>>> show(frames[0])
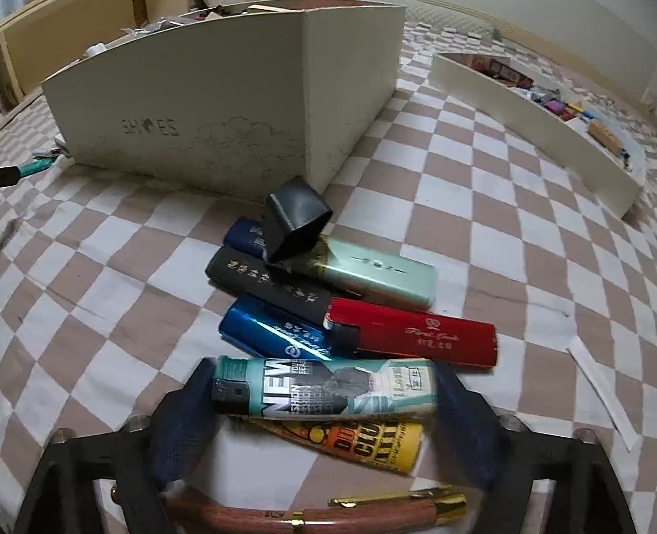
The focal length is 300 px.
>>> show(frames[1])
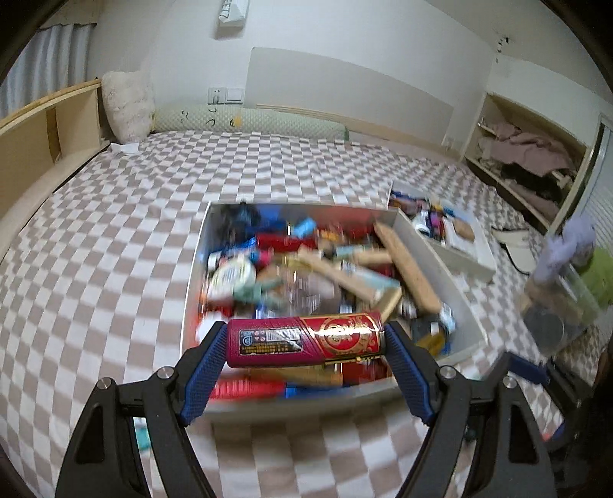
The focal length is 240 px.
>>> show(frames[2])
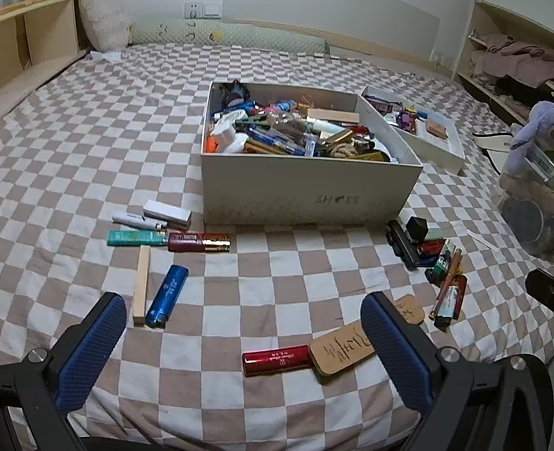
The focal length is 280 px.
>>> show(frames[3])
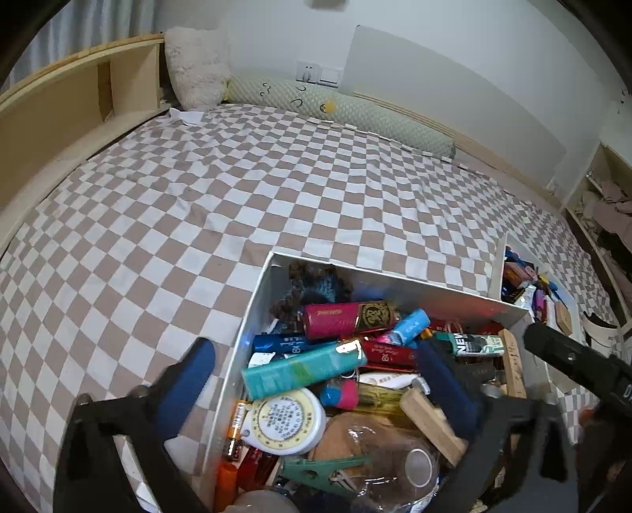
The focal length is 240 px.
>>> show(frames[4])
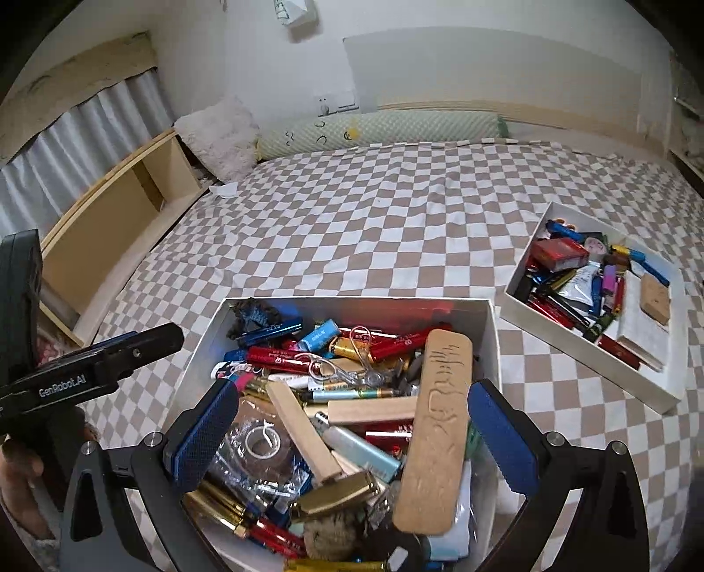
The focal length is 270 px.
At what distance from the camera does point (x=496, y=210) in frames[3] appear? 567 millimeters.
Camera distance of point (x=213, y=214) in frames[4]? 671 millimeters.
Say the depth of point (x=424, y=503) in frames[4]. 137 millimeters.
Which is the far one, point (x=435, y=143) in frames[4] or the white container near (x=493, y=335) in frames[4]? Point (x=435, y=143) in frames[4].
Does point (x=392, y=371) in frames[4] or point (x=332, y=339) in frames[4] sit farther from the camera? Point (x=332, y=339) in frames[4].
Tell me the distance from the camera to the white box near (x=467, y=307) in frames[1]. 237 millimeters.
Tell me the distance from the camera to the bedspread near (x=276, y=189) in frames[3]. 419 millimeters.
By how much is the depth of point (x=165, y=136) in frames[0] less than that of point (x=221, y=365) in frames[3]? 69 millimeters.
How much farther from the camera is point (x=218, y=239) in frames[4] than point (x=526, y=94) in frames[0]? 262 millimeters.
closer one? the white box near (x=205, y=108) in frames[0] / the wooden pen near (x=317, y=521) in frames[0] The wooden pen.
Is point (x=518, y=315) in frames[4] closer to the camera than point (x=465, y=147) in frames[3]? Yes.
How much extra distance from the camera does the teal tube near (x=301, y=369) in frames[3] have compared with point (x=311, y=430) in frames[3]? 24 millimeters.
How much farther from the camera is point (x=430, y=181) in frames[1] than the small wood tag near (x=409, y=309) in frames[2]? 531 millimeters.
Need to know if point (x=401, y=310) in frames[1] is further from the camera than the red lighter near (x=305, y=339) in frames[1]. Yes.
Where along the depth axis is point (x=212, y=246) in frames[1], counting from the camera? 288 millimeters.
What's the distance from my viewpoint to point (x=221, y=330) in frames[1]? 98 millimeters.
